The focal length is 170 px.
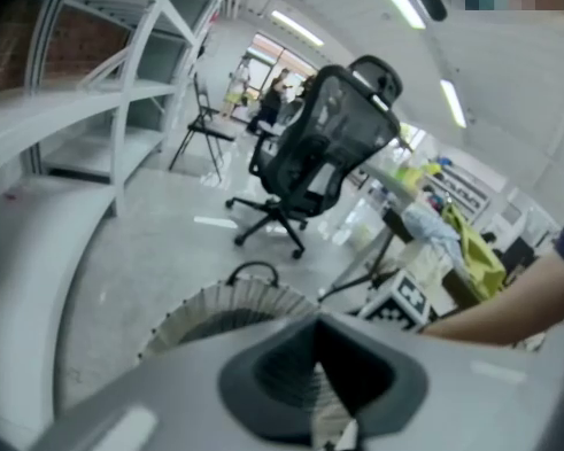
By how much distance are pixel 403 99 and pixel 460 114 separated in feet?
5.581

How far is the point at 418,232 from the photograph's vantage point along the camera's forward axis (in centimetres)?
43.8

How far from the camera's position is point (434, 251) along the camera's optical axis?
0.397 m

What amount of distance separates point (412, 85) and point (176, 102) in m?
4.058

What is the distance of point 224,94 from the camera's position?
394.8cm

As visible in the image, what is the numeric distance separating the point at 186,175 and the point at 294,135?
3.493 feet

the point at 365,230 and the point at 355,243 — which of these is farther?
the point at 365,230

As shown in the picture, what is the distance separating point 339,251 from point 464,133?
4168 mm

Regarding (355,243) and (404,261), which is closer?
(404,261)

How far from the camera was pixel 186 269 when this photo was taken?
77.5 centimetres

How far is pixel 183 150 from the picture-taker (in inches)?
65.12

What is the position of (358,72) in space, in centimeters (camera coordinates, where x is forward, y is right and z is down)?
(53.3, 28.6, -64.2)

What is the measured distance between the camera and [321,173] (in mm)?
789

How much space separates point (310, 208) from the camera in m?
0.914

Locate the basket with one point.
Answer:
[222, 309]

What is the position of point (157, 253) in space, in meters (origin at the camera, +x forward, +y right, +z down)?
(0.770, -0.602, 0.127)

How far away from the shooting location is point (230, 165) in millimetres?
1851

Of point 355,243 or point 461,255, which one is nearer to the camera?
point 461,255
